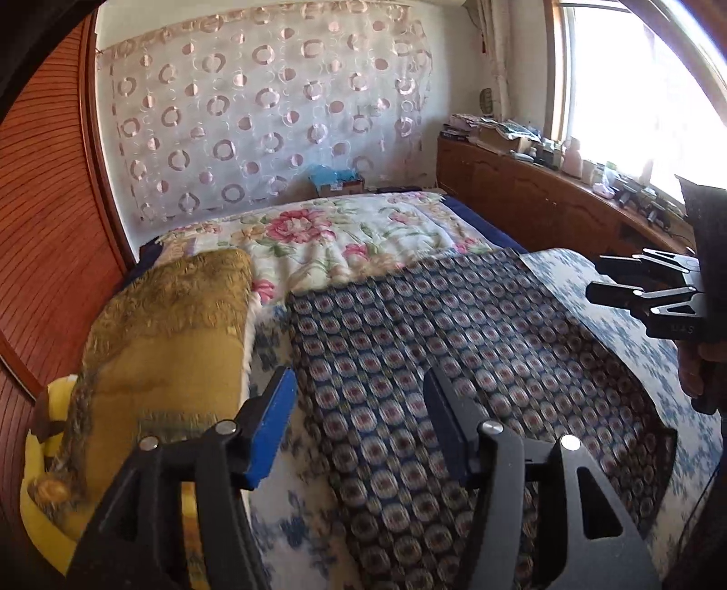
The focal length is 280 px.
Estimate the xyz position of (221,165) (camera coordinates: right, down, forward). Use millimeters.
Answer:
(-890, -874, 1480)

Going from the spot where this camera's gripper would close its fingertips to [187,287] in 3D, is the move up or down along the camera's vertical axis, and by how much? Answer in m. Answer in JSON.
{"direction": "up", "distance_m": 0.048}

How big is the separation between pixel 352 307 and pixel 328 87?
1.800 meters

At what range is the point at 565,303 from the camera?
11.13 inches

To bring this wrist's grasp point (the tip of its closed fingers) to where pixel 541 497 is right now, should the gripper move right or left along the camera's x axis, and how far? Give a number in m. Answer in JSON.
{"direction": "right", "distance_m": 0.051}

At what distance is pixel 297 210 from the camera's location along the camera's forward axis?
3.729ft

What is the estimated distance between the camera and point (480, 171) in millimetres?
1565

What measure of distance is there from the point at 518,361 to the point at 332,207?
1087 millimetres

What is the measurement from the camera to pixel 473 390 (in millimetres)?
189

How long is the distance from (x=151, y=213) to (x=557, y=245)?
8.177 ft

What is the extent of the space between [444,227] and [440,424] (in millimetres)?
1045

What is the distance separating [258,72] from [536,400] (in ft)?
6.351

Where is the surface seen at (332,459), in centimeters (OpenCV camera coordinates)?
(-1.8, 10.0, 15.7)

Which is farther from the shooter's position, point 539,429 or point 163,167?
point 163,167

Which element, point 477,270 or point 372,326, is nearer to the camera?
point 372,326

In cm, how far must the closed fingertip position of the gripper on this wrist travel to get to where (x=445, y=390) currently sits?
4.8

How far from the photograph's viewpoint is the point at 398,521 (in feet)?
0.407

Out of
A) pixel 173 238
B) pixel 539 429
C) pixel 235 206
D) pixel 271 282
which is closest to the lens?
pixel 539 429

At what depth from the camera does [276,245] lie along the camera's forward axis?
92.1 centimetres

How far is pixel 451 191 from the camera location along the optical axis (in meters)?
1.916

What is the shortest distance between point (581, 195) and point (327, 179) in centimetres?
148.3

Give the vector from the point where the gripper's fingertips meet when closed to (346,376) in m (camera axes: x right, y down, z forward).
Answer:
(-0.010, 0.021, 0.071)

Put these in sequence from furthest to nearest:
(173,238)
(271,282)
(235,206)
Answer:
1. (235,206)
2. (173,238)
3. (271,282)

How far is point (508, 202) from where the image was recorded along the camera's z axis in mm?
1426

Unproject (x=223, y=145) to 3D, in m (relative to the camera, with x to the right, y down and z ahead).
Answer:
(-0.863, -0.979, 1.403)

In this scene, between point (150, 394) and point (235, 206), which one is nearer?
point (150, 394)

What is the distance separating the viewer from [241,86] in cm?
120.3
